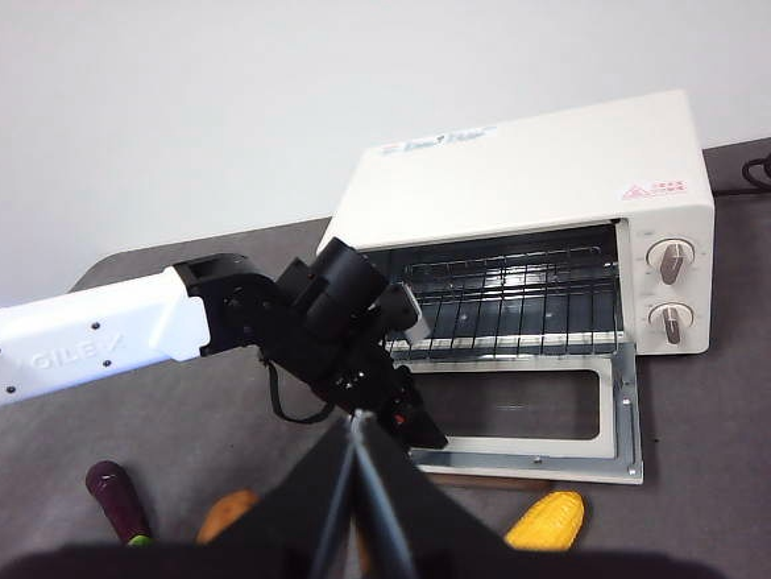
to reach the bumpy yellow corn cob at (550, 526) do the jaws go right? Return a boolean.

true

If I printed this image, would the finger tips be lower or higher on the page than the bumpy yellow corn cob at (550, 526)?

higher

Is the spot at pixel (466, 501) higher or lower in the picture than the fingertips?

lower

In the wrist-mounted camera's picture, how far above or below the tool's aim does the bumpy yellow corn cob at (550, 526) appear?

down by 26.3cm

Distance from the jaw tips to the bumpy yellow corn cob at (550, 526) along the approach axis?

27.3cm

